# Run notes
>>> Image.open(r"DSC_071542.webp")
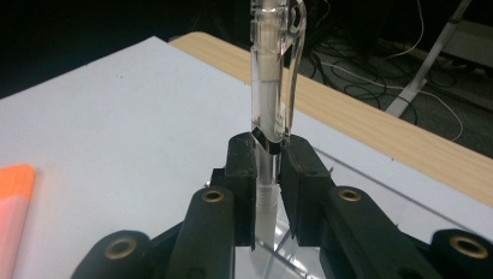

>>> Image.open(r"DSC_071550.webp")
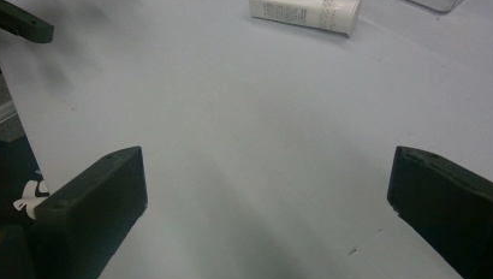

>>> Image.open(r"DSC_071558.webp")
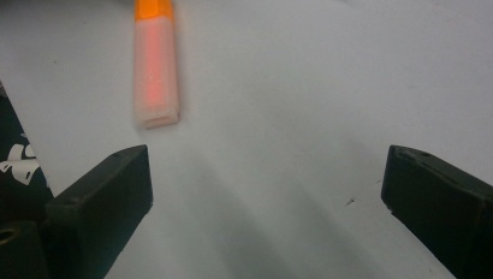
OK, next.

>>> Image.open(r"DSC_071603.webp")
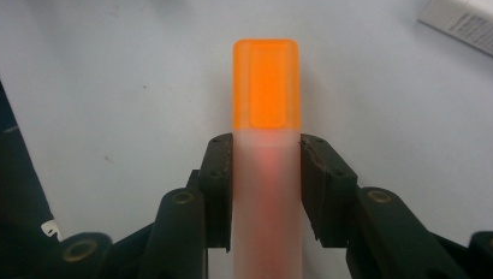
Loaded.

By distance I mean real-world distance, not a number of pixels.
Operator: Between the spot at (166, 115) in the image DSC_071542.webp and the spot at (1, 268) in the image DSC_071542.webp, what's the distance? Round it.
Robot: ~8 inches
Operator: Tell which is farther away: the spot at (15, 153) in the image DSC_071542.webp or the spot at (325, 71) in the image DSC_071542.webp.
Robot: It's the spot at (325, 71) in the image DSC_071542.webp.
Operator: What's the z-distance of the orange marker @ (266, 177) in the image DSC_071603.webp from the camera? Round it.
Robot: The camera is 3 inches from the orange marker @ (266, 177) in the image DSC_071603.webp.
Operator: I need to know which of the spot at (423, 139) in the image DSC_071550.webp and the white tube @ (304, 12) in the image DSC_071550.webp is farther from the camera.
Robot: The white tube @ (304, 12) in the image DSC_071550.webp.
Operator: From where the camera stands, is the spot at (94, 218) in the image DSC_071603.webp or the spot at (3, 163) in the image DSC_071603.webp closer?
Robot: Looks like the spot at (94, 218) in the image DSC_071603.webp.
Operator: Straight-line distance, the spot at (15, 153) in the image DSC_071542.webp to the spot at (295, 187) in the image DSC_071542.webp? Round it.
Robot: It's about 12 inches.
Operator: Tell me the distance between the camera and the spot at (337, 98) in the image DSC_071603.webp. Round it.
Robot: Close to 5 inches.
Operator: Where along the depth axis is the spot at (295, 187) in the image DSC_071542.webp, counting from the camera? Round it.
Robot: The depth is 3 inches.
